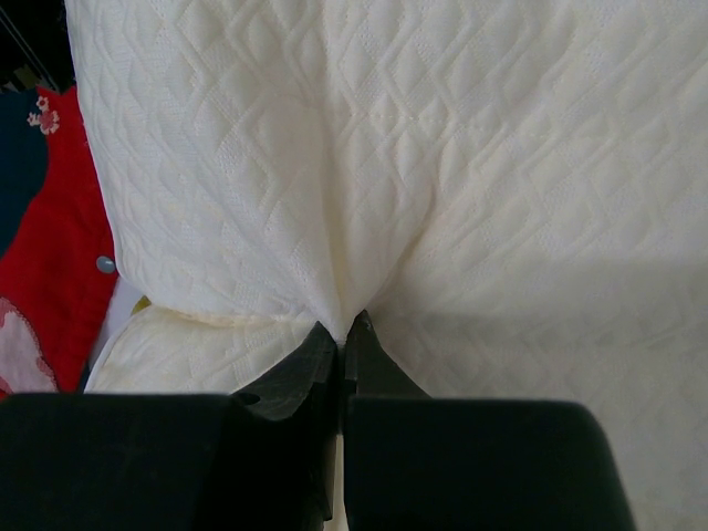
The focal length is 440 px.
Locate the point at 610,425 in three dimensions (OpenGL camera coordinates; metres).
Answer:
(0.088, -0.059, -0.154)

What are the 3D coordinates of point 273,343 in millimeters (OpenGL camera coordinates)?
(-31, -28, -151)

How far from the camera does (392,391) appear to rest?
0.258ft

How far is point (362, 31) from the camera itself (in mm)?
125

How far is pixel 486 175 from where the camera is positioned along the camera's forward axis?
0.441 ft

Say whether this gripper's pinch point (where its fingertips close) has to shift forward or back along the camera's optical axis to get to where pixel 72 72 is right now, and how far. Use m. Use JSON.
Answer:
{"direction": "forward", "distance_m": 0.043}

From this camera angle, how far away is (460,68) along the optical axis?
0.410ft

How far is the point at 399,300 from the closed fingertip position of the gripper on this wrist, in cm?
2.0

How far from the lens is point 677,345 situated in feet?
0.500

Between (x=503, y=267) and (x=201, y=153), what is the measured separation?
0.102 meters

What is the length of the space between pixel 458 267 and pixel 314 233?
4.8cm

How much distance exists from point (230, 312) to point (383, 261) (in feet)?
0.190

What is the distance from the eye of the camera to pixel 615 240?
13.8 centimetres

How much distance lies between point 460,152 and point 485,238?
0.092ft

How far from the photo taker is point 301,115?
135 mm

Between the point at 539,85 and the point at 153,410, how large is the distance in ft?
0.438

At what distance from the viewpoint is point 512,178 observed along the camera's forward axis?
0.439 feet

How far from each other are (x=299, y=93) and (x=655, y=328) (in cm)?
14.3

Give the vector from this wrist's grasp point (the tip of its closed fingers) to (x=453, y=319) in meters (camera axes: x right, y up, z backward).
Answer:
(0.037, -0.001, -0.003)

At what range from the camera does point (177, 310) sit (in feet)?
0.534

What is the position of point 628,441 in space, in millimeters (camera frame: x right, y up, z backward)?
(96, -65, -155)

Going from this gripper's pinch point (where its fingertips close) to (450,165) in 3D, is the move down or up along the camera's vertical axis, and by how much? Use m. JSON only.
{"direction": "up", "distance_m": 0.049}
